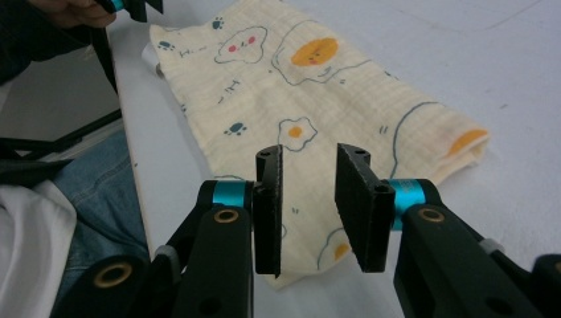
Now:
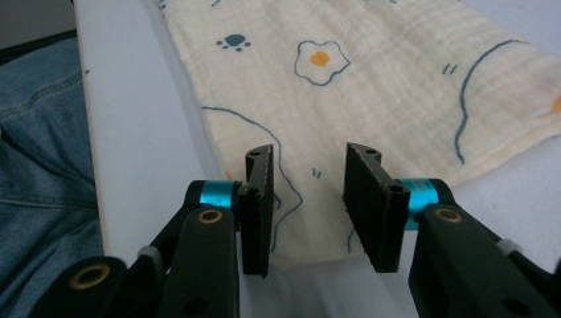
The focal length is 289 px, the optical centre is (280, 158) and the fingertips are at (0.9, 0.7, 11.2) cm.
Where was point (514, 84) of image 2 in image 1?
[425, 136]
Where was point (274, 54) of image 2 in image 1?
[263, 133]
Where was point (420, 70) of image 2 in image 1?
[364, 133]
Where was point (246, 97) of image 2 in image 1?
[244, 166]
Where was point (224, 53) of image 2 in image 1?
[229, 138]
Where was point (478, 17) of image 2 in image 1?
[402, 87]
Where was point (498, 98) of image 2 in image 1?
[414, 148]
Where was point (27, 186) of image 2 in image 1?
[97, 254]
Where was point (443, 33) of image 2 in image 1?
[377, 103]
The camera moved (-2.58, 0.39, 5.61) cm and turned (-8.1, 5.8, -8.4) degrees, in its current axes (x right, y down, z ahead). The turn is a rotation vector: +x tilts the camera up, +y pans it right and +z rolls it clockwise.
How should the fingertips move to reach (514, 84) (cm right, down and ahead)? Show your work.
Same point in image 1: (425, 136)
Lens distortion: small
With the camera's turn undone = (425, 136) rotated by (8.1, -5.8, 8.4) degrees = (397, 115)
Parallax in x = 397 − 514 = -117 px
Pixels from centre = 397 − 280 = 117 px
Depth = (focal length × move right − pixels from centre × move ahead) ÷ parallax = (289 × (-2.58) − 117 × 5.61) ÷ (-117) = (-745.62 − 656.37) ÷ (-117) = -1401.99 ÷ (-117) = 12.0 cm
Right of the camera = (x − centre x) × depth ÷ focal length = (514 − 280) × 12.0 ÷ 289 = 9.7 cm
Down from the camera = (y − centre y) × depth ÷ focal length = (84 − 158) × 12.0 ÷ 289 = -3.1 cm
From the fingertips = (right, down, depth) − fingertips = (9.7, -3.1, 12.0) − (0.9, 0.7, 11.2) = (8.8, -3.8, 0.8) cm
If I closed now, would that point be between the fingertips? no
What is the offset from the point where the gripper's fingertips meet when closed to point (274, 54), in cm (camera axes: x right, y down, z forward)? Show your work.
Same point in image 1: (263, 133)
Lens distortion: small
With the camera's turn undone = (263, 133) rotated by (8.1, -5.8, 8.4) degrees = (240, 86)
Parallax in x = 240 − 274 = -34 px
Pixels from centre = 240 − 280 = -40 px
Depth = (focal length × move right − pixels from centre × move ahead) ÷ parallax = (289 × (-2.58) − (-40) × 5.61) ÷ (-34) = (-745.62 − (-224.4)) ÷ (-34) = -521.22 ÷ (-34) = 15.3 cm
Right of the camera = (x − centre x) × depth ÷ focal length = (274 − 280) × 15.3 ÷ 289 = -0.3 cm
Down from the camera = (y − centre y) × depth ÷ focal length = (54 − 158) × 15.3 ÷ 289 = -5.5 cm
From the fingertips = (right, down, depth) − fingertips = (-0.3, -5.5, 15.3) − (0.9, 0.7, 11.2) = (-1.2, -6.2, 4.1) cm
If I closed now, would that point be between the fingertips? no
